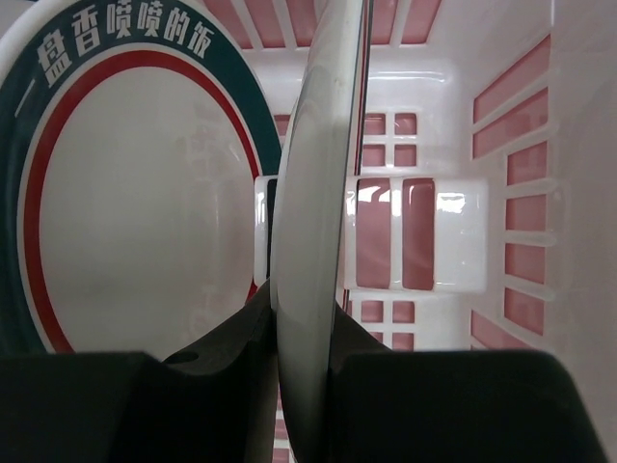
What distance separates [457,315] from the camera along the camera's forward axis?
23.1 centimetres

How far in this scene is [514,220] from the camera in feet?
0.543

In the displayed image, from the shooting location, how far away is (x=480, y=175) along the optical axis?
0.200 m

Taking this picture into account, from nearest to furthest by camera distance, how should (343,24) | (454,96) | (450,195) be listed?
1. (343,24)
2. (450,195)
3. (454,96)

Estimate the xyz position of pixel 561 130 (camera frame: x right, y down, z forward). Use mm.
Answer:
(88, -36, 132)

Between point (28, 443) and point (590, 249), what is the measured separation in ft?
0.460

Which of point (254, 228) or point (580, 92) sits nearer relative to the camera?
point (580, 92)

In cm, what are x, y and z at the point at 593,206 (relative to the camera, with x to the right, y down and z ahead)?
(8.7, -0.8, 11.6)

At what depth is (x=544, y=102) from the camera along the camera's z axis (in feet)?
0.468

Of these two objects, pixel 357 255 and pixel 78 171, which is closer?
pixel 78 171

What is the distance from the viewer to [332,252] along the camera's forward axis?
82 mm

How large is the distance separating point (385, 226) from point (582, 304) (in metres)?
0.096

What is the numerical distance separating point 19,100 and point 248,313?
7.5cm

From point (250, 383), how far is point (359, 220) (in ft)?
0.451

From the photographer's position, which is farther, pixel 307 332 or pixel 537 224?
pixel 537 224

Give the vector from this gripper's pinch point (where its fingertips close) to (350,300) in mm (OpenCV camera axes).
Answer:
(31, 23, 92)

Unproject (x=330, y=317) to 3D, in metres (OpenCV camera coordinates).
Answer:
(0.004, 0.019, 0.085)

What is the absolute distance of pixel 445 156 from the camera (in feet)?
0.763

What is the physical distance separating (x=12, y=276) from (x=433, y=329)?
21.4 centimetres

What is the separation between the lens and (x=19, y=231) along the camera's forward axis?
93 mm

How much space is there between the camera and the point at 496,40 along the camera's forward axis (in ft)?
0.574

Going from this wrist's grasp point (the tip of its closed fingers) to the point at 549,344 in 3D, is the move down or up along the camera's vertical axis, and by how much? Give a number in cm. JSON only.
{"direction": "down", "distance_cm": 2.1}

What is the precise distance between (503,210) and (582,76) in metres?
0.066

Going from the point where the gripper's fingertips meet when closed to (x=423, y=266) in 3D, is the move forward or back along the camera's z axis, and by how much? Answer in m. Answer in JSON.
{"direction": "forward", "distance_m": 0.048}

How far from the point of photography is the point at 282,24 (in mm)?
200

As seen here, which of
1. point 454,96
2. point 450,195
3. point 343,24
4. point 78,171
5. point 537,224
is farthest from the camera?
point 454,96

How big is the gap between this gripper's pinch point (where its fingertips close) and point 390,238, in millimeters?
70
